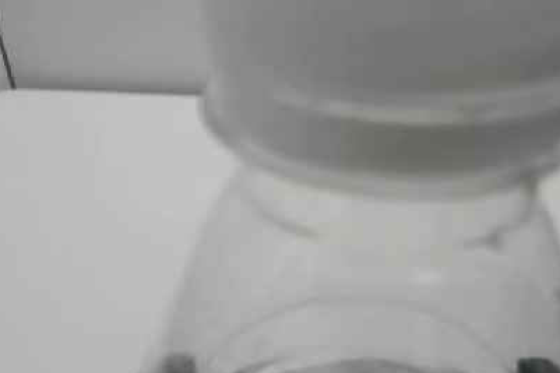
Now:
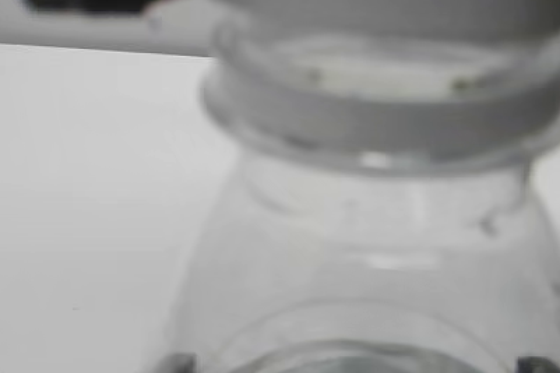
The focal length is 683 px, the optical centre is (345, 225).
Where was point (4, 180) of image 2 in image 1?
[37, 231]
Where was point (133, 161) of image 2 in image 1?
[159, 207]
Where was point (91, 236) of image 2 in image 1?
[121, 287]
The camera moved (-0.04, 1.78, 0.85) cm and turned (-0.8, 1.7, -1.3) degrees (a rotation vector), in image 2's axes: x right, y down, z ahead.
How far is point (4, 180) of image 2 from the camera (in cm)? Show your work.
Match in image 1: (37, 231)
Lens distortion: small
Corrected for the turn = (37, 231) rotated by (0.8, -1.7, 1.3) degrees = (12, 214)
Shift in y = 214 - 180 = 34 px
Pixels from centre = 214 - 225 = -11 px
Depth = (focal length * move down - pixels from centre * move ahead) / shift = (683 * 1.78 - (-11) * 0.85) / 34 = (1215.74 - (-9.35)) / 34 = 1225.09 / 34 = 36.0 cm
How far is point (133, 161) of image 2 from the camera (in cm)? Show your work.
Match in image 1: (159, 207)
Lens distortion: small
Corrected for the turn = (159, 207) rotated by (0.8, -1.7, 1.3) degrees = (138, 193)
Shift in y = 193 - 161 = 32 px
Pixels from centre = 193 - 225 = -32 px
Depth = (focal length * move down - pixels from centre * move ahead) / shift = (683 * 1.78 - (-32) * 0.85) / 32 = (1215.74 - (-27.2)) / 32 = 1242.94 / 32 = 38.8 cm
